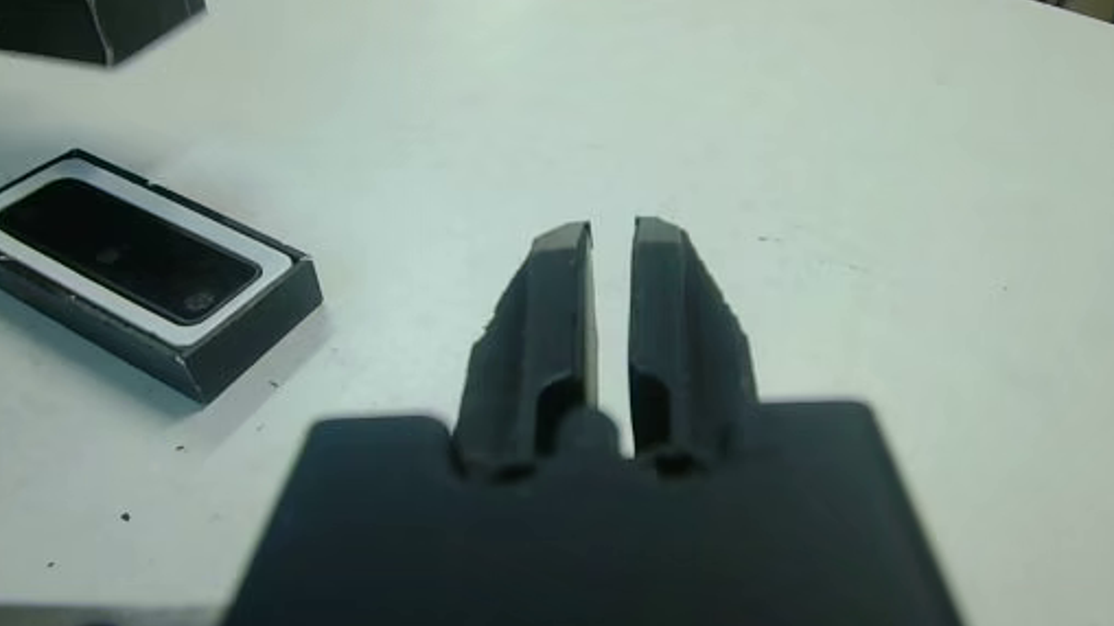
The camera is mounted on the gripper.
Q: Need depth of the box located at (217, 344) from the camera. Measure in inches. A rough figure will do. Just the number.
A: 7
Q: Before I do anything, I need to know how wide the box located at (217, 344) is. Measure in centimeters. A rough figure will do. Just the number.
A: 5
